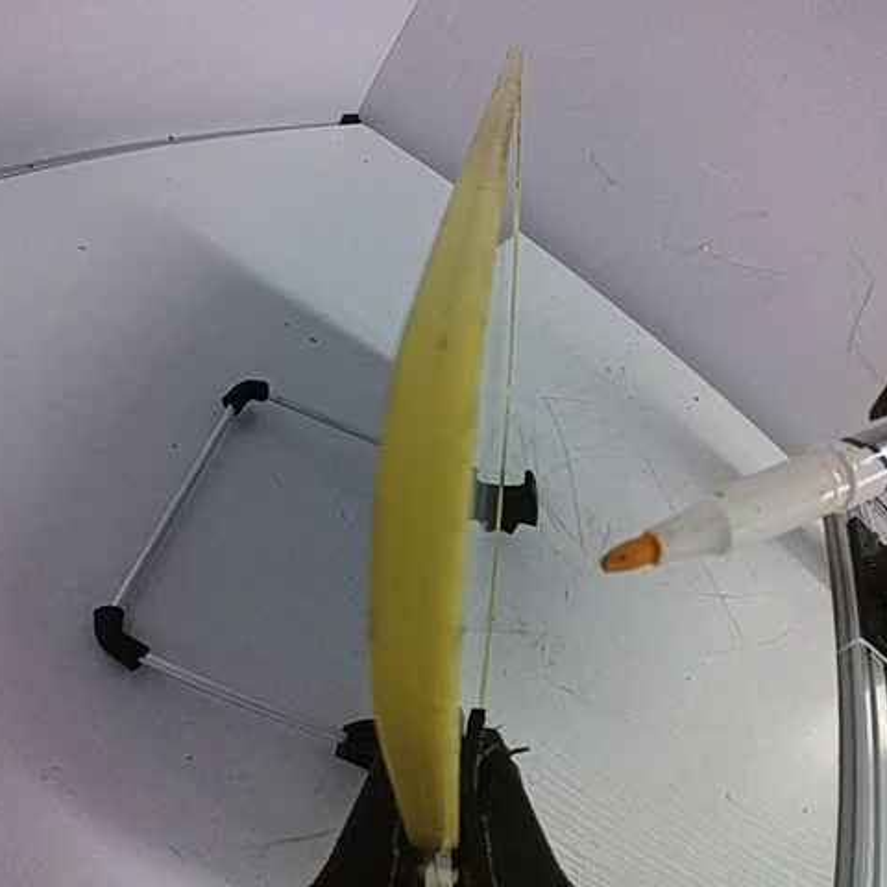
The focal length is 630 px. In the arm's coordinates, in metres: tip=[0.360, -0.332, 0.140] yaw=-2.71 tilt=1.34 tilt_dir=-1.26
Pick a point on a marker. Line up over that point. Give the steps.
Marker: pixel (838, 475)
Where the gripper would land: (260, 862)
Error right in the picture ~ 0.025 m
Error up in the picture ~ 0.014 m
Picture right, in the arm's axes = (cos(yaw), sin(yaw)) = (cos(-2.71), sin(-2.71)) = (-0.908, -0.418)
Picture up, in the arm's axes = (-sin(yaw), cos(yaw)) = (0.418, -0.908)
Move = error right * picture right + error up * picture up = 0.025 * (-0.908, -0.418) + 0.014 * (0.418, -0.908) = (-0.017, -0.023) m
Goal = tip + move = (0.360, -0.332) + (-0.017, -0.023) = (0.343, -0.355) m
Distance to move = sqrt((-0.017)**2 + (-0.023)**2) = 0.029 m
Already lined up (within 0.02 m)? 0.029 >= 0.02, so no
